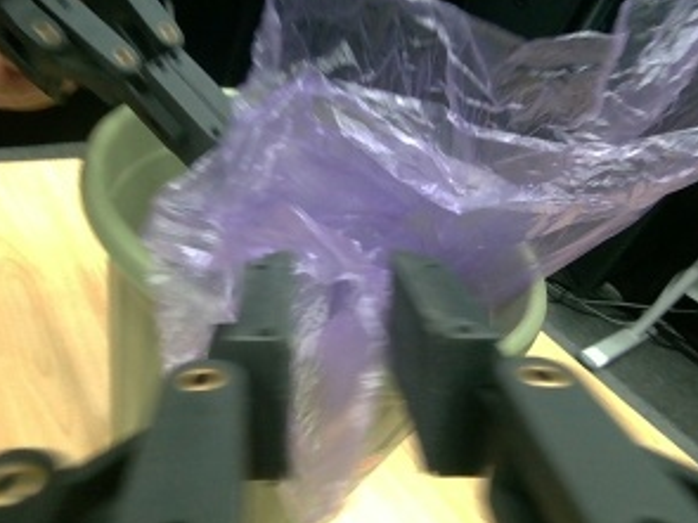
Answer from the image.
Estimate depth: the point at [509, 226]. Tell me briefly. -> 13 cm from the camera.
Would you say the point at [62, 382] or the bag seen at [460, 147] is farther from the camera? Answer in a sentence. -> The point at [62, 382] is more distant.
Depth-wise, which is further back, the point at [67, 233] or the point at [505, 181]? Tell me briefly. -> the point at [67, 233]
